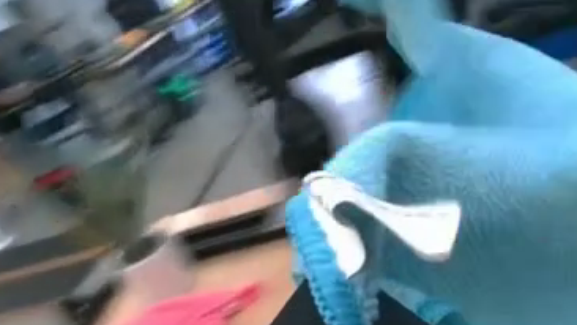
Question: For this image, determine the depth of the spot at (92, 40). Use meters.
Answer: 4.58 meters

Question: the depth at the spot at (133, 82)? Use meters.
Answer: 4.61 meters

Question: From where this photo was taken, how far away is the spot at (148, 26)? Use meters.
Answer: 4.76 meters

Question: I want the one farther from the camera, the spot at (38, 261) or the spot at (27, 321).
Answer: The spot at (38, 261)

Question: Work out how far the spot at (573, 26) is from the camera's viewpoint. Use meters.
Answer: 0.53 meters

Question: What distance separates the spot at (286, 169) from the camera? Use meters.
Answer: 0.69 meters

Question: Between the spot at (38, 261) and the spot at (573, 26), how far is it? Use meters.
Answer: 3.74 meters

